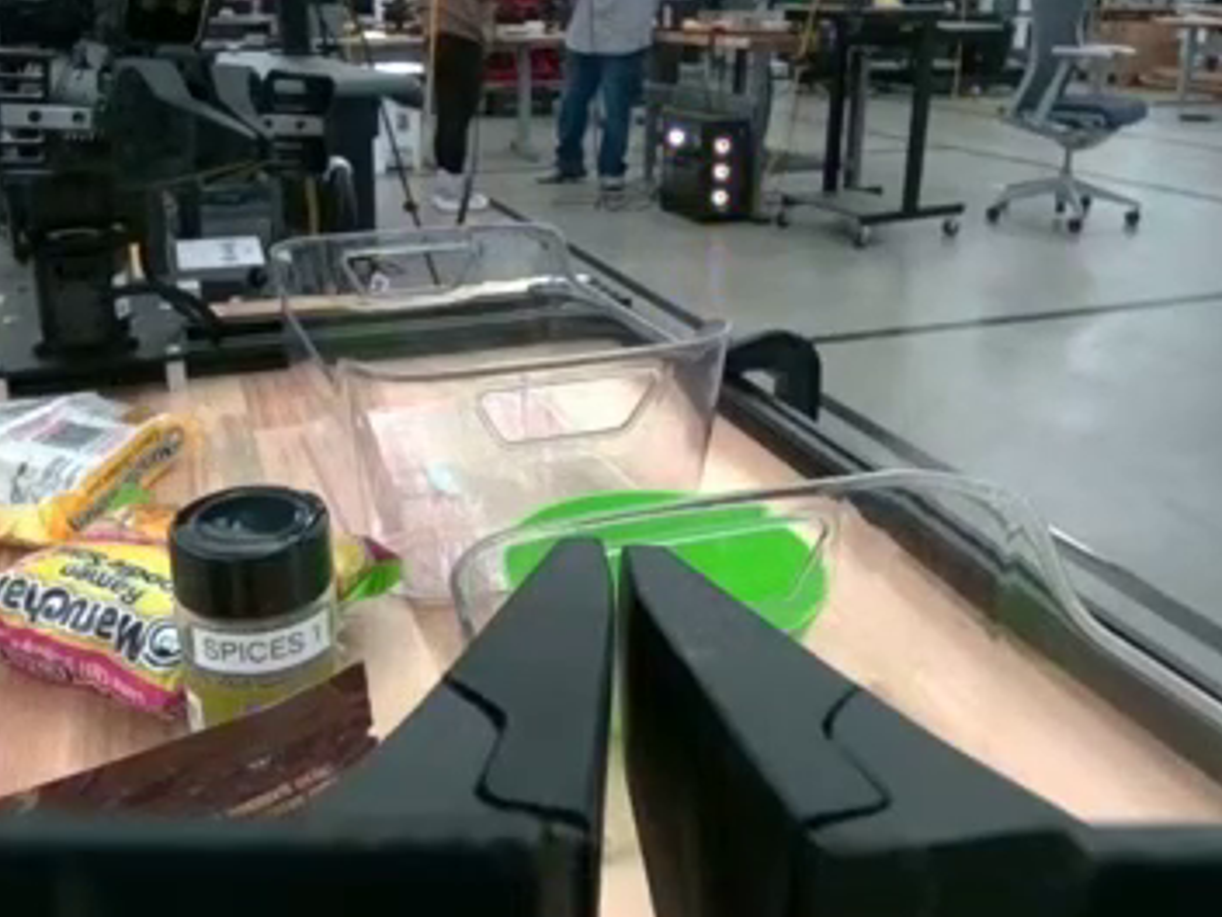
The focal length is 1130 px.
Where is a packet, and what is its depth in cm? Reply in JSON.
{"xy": [12, 481], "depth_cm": 51.9}
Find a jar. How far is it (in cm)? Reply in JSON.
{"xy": [251, 533], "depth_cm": 30.6}
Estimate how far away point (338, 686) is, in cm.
21.4
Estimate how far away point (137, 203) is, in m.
0.709
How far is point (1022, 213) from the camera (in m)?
4.977
